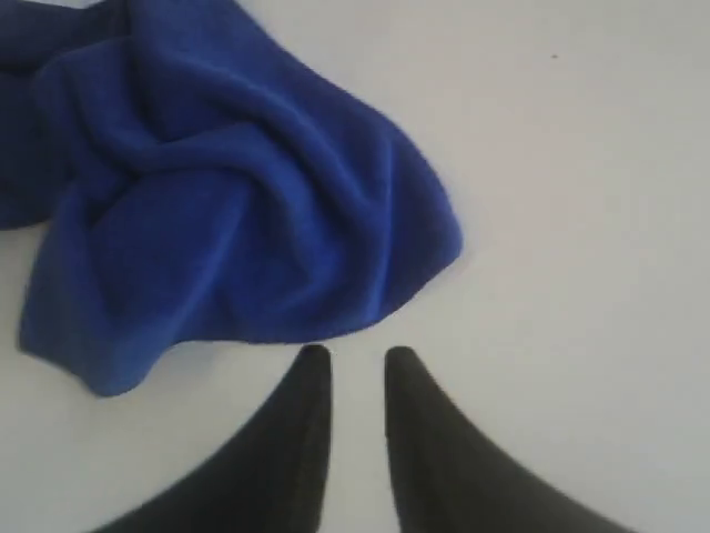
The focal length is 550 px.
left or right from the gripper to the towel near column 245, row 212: Left
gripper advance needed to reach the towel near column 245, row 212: 0.14 meters
